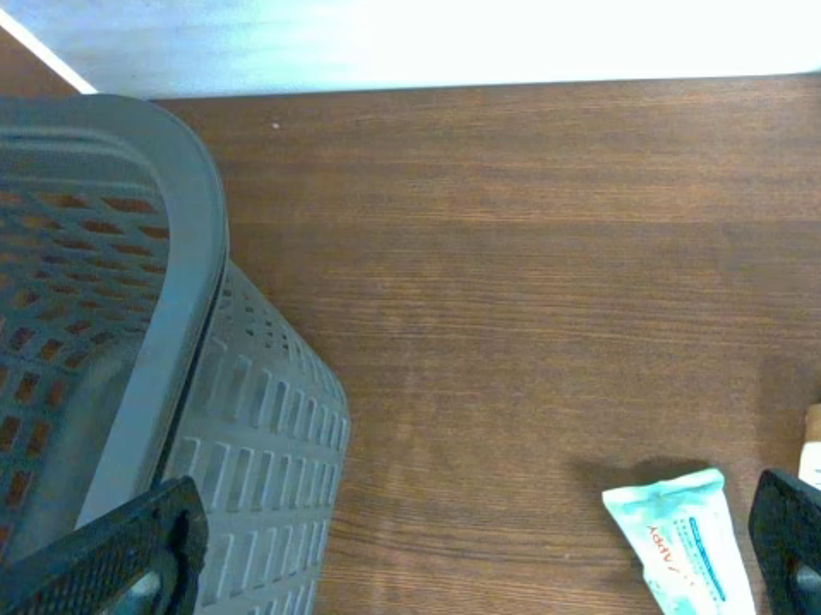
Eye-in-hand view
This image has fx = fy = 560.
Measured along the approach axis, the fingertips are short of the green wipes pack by 19.3 centimetres.
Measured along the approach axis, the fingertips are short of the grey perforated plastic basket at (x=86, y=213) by 18.6 centimetres.
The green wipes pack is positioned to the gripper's right.
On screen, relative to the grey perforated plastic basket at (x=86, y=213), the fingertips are lower.
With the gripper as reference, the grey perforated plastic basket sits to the left.
